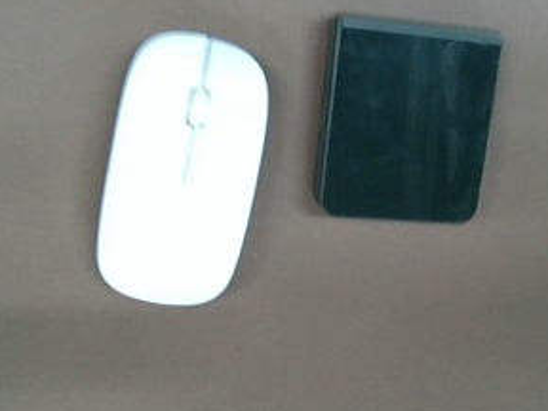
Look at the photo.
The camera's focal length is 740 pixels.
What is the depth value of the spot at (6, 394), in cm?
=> Depth: 33.1 cm.
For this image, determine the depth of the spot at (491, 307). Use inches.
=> Somewhere near 13.7 in.
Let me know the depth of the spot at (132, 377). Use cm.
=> 33.6 cm.
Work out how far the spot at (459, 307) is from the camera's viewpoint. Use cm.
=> The depth is 34.7 cm.
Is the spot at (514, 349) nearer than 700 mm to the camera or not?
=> Yes.
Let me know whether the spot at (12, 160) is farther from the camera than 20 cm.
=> Yes.
